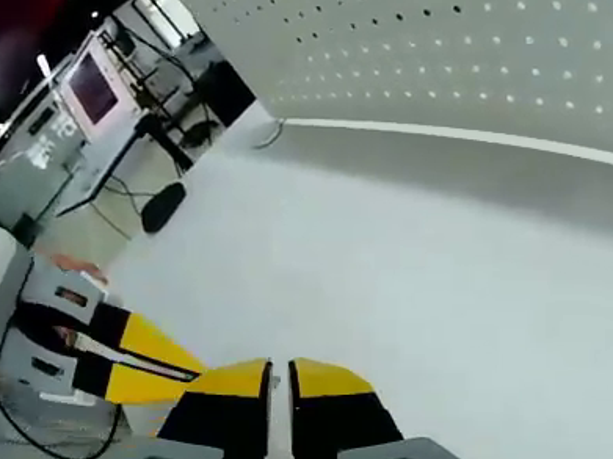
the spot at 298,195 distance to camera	36.3 cm
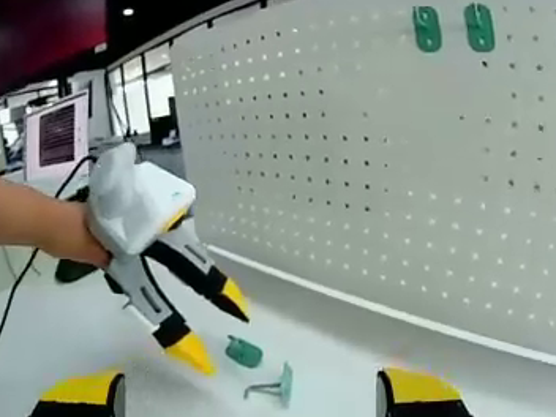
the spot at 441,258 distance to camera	31.5 cm
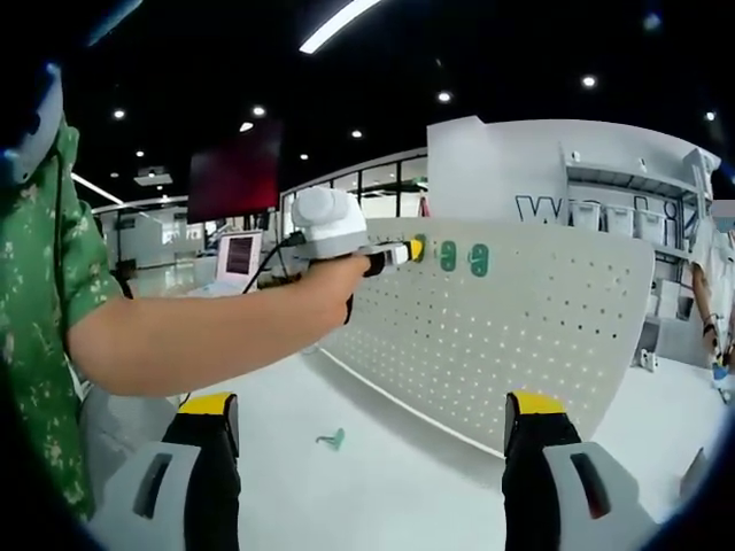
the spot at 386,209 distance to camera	431.0 cm
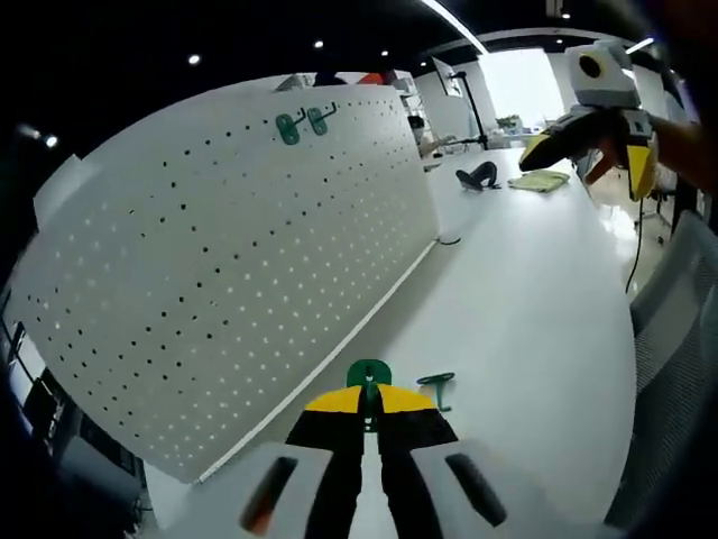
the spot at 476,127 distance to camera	160.3 cm
